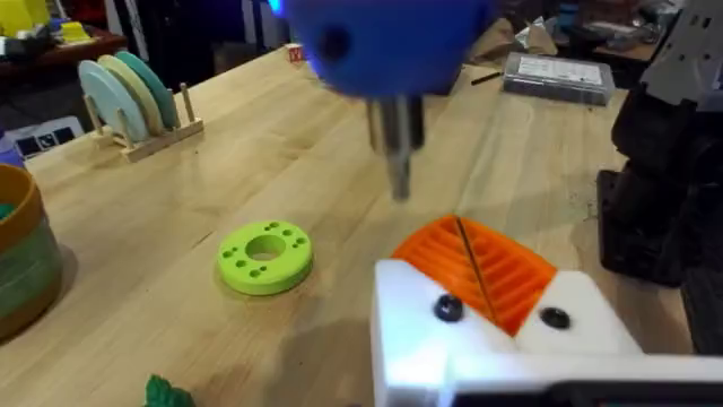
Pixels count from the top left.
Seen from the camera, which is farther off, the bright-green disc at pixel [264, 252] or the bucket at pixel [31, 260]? The bright-green disc is more distant.
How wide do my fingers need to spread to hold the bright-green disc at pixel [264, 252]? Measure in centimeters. About 8.6 cm.
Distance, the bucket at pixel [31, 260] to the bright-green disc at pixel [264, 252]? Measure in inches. Roughly 7.3 in in a straight line.
